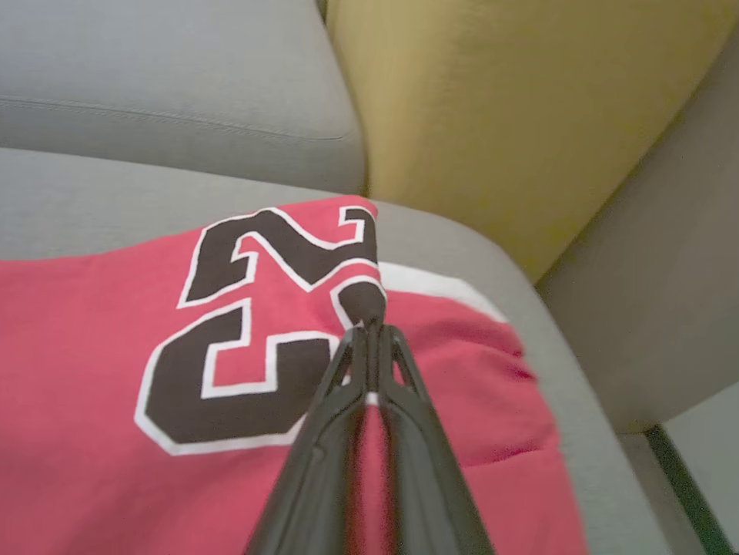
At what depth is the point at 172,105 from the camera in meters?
0.43

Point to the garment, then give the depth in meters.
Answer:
(66, 370), 0.137 meters

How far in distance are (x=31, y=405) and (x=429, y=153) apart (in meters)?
0.42

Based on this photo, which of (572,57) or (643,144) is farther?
(643,144)

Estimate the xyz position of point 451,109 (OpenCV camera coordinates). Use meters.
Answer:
(0.088, -0.179, 0.423)

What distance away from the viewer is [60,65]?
412 millimetres

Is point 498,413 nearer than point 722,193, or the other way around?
point 498,413

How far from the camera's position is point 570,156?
460mm

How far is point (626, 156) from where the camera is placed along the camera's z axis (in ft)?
1.53

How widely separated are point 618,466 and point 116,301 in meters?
0.28

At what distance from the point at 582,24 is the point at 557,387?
0.34m

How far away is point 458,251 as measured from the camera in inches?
12.78

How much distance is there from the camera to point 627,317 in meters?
0.52

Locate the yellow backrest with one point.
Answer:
[490, 99]

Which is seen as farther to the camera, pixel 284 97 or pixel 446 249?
pixel 284 97

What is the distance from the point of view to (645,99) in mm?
416

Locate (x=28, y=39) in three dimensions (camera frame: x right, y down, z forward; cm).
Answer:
(-38.4, -26.8, 42.6)

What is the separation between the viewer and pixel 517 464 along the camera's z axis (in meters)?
0.15

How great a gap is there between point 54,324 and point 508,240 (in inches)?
19.71
